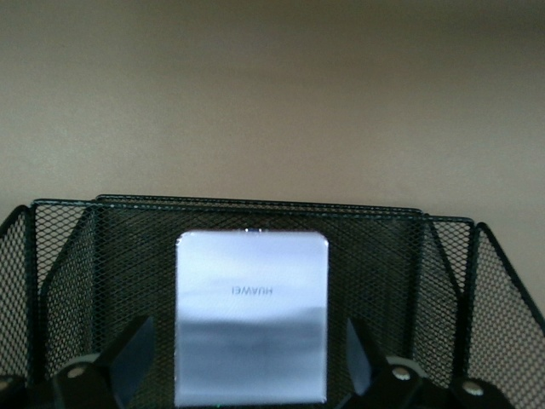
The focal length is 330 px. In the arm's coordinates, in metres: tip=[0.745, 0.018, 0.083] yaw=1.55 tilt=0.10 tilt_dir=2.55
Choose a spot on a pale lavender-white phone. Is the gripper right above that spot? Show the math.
Pale lavender-white phone: pixel (252, 317)
Where the gripper would land: (252, 325)
Offset right in the picture: about 0.001 m
Offset up in the picture: about 0.008 m
Picture right, in the arm's axes = (cos(yaw), sin(yaw)) = (cos(1.55), sin(1.55)) = (0.021, 1.000)
Picture up, in the arm's axes = (-sin(yaw), cos(yaw)) = (-1.000, 0.021)
Move = offset right * picture right + offset up * picture up = 0.001 * (0.021, 1.000) + 0.008 * (-1.000, 0.021) = (-0.008, 0.001) m
Target = tip + move = (0.745, 0.018) + (-0.008, 0.001) = (0.737, 0.019) m
Length of the move = sqrt((-0.008)^2 + 0.001^2) = 0.008 m
Lined up (within 0.02 m)? 0.008 < 0.02, so yes
